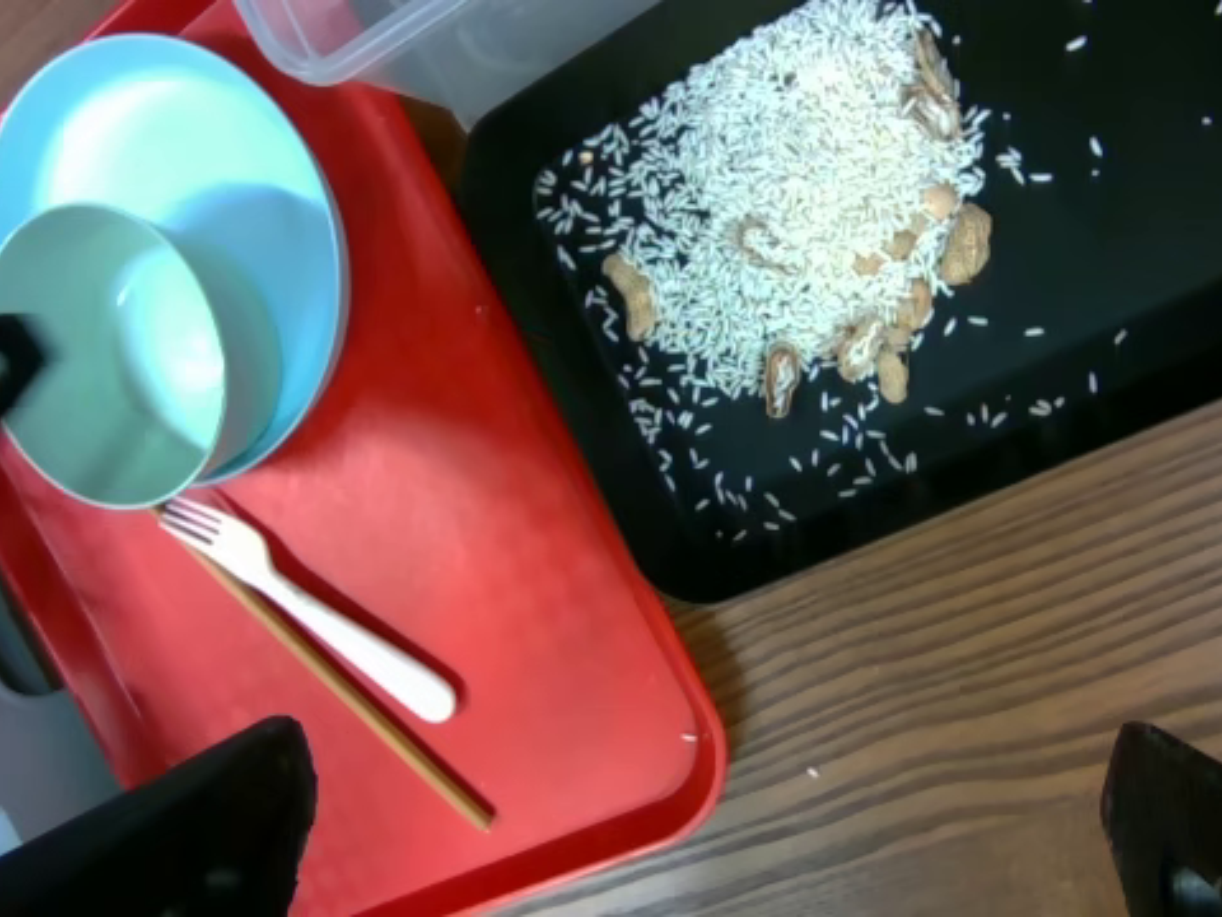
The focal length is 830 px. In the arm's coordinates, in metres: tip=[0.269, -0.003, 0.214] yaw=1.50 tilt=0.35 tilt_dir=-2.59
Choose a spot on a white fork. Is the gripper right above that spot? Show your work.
White fork: pixel (210, 531)
Spot straight below the gripper: (832, 464)
Offset right in the image ≈ -0.281 m
Offset up in the image ≈ -0.042 m
Image right, in the arm's axes = (cos(yaw), sin(yaw)) = (cos(1.50), sin(1.50)) = (0.071, 0.997)
Image up, in the arm's axes = (-sin(yaw), cos(yaw)) = (-0.997, 0.071)
Move = offset right × image right + offset up × image up = -0.281 × (0.071, 0.997) + (-0.042) × (-0.997, 0.071) = (0.022, -0.283) m
New position = tip + move = (0.269, -0.003) + (0.022, -0.283) = (0.291, -0.286) m
Length of the move = √(0.022² + (-0.283)²) = 0.284 m
Lined up (within 0.02 m)? 0.284 ≥ 0.02, so no
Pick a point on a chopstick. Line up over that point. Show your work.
Chopstick: pixel (294, 640)
Spot straight below the gripper: (832, 464)
Offset right in the image ≈ -0.241 m
Offset up in the image ≈ -0.091 m
Image right, in the arm's axes = (cos(yaw), sin(yaw)) = (cos(1.50), sin(1.50)) = (0.071, 0.997)
Image up, in the arm's axes = (-sin(yaw), cos(yaw)) = (-0.997, 0.071)
Move = offset right × image right + offset up × image up = -0.241 × (0.071, 0.997) + (-0.091) × (-0.997, 0.071) = (0.074, -0.247) m
New position = tip + move = (0.269, -0.003) + (0.074, -0.247) = (0.343, -0.250) m
Length of the move = √(0.074² + (-0.247)²) = 0.258 m
Lined up before the move (within 0.02 m)? 0.258 ≥ 0.02, so no
